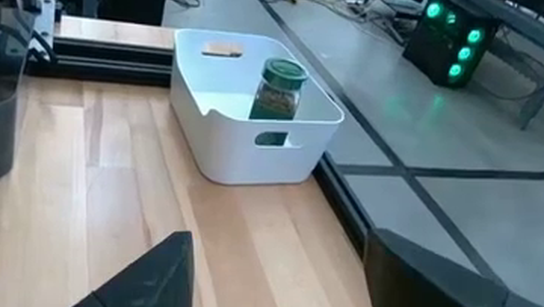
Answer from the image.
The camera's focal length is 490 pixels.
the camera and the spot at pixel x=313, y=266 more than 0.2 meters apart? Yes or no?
Yes

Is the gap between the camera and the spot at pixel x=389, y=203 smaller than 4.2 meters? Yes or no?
Yes

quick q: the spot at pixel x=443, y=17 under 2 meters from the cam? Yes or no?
No

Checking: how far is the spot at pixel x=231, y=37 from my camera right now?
The depth is 0.600 meters.

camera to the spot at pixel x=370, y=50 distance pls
It's 3.723 meters away.

